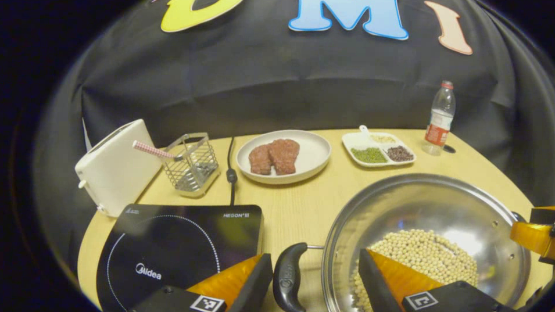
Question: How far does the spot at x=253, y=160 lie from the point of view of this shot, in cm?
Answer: 37.8 cm

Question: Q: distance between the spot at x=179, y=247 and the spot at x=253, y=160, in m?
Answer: 0.244 m

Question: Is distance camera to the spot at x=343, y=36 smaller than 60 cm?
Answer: yes

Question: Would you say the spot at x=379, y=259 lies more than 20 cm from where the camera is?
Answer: no

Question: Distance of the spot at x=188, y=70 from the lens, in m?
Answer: 0.439 m

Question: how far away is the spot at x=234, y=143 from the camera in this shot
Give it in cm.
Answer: 50.7 cm

